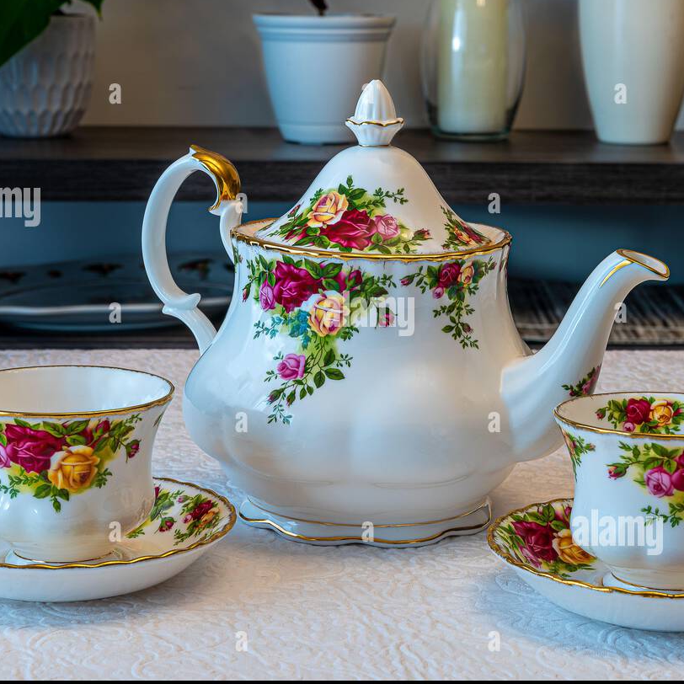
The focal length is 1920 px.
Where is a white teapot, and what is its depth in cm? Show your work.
Pixel: (373, 348)
Opposite edges: (146, 226), (558, 445)
Span in the image = sqrt((558 - 146)**2 + (445 - 226)**2) = 467 px
Physical span ~ 19.9 cm
Distance = focal length * physical span / span in the image = 1920 * 19.9 / 467 = 81.8 cm
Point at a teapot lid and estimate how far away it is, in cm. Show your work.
Pixel: (376, 198)
Opposite edges: (310, 187), (507, 236)
Span in the image = sqrt((507 - 310)**2 + (236 - 187)**2) = 203 px
Physical span ~ 8.9 cm
Distance = focal length * physical span / span in the image = 1920 * 8.9 / 203 = 84.2 cm
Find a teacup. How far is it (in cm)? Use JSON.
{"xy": [50, 452], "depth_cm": 75.6}
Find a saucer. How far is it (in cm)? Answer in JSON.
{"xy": [671, 610], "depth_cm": 71.4}
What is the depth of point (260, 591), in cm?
76.8
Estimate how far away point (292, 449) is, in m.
0.808
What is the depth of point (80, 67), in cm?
180.3
